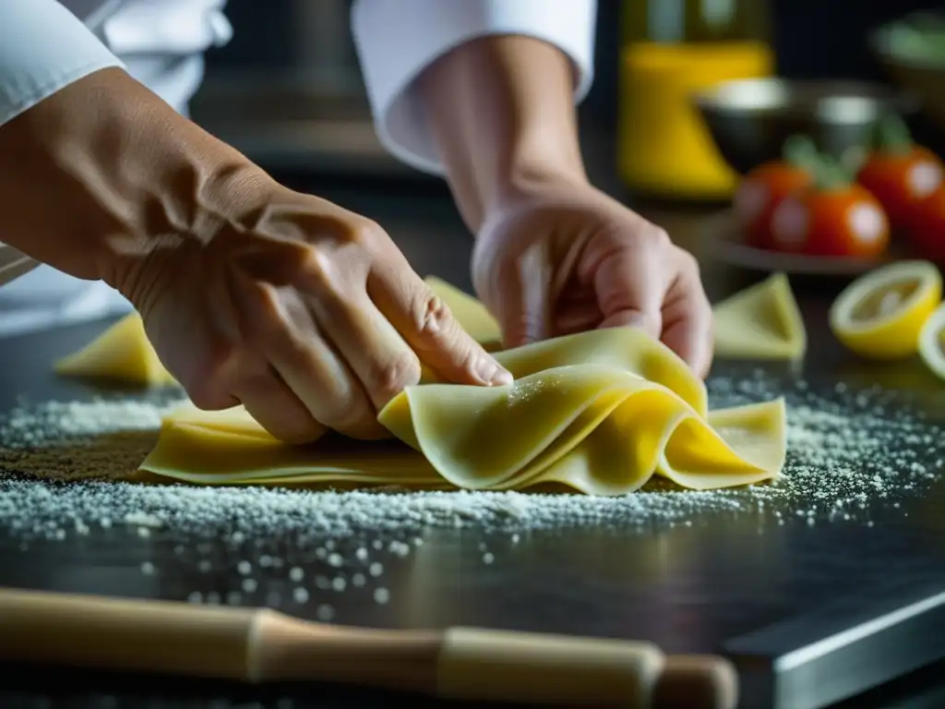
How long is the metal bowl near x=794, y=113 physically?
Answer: 0.14m.
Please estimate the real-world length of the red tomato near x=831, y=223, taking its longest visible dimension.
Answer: 0.06m.
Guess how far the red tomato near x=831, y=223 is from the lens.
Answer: 1.38m.
